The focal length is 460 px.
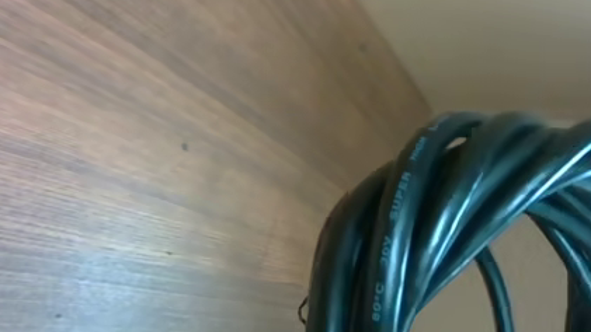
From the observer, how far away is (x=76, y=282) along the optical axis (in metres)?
0.321

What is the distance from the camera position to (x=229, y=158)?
0.438 m

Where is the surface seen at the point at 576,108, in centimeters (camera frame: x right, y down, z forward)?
(50.6, -10.6, 77.5)

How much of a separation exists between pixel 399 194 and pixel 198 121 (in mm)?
344

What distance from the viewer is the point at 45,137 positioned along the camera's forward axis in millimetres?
303

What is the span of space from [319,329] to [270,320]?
1.485 ft

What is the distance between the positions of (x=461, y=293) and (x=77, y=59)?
2.365 feet

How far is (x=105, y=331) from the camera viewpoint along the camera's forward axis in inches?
13.35

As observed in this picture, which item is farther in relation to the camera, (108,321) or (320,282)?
(108,321)

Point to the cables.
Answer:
(389, 257)

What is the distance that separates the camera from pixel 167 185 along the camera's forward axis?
1.251 ft

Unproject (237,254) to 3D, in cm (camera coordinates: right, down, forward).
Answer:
(-5.5, 8.8, 45.3)

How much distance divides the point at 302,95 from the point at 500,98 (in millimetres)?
460

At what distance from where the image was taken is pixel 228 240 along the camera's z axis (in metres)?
0.440

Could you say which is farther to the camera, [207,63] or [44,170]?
[207,63]

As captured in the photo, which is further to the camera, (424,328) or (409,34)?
(424,328)

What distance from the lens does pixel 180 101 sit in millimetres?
390

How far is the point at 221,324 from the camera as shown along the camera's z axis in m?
0.438
